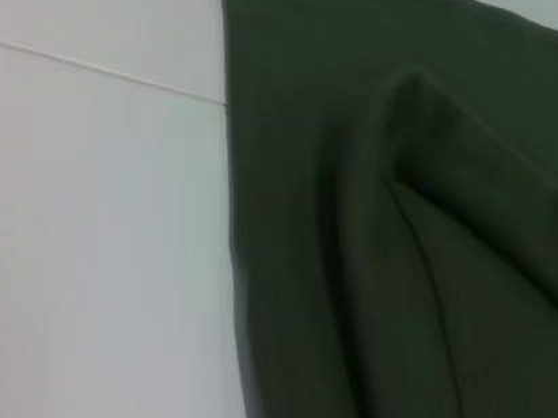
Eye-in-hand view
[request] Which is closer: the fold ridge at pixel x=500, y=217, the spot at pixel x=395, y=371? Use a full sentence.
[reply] From the camera's viewpoint, the closer of the fold ridge at pixel x=500, y=217 and the spot at pixel x=395, y=371 is the spot at pixel x=395, y=371.
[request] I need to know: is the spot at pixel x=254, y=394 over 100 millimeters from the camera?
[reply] Yes
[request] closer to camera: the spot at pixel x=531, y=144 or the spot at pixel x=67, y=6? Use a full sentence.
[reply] In this photo, of the spot at pixel x=531, y=144 and the spot at pixel x=67, y=6, the one closer to the camera is the spot at pixel x=67, y=6.
